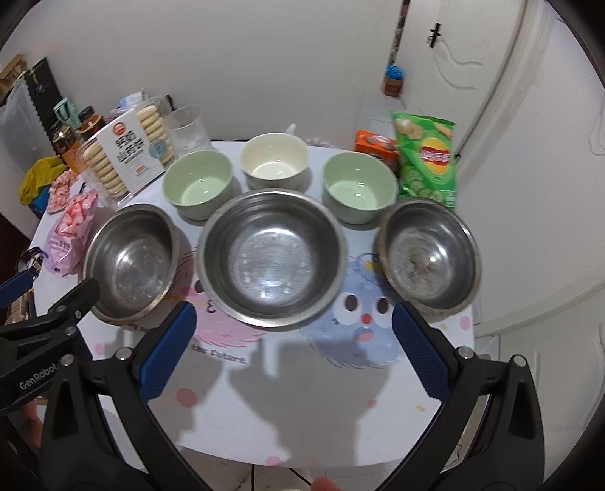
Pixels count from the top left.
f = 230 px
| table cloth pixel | column 303, row 397 |
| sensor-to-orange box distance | 377 millimetres |
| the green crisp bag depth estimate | 315 millimetres |
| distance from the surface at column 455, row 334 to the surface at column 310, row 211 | 298 millimetres |
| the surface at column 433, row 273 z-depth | 322 millimetres |
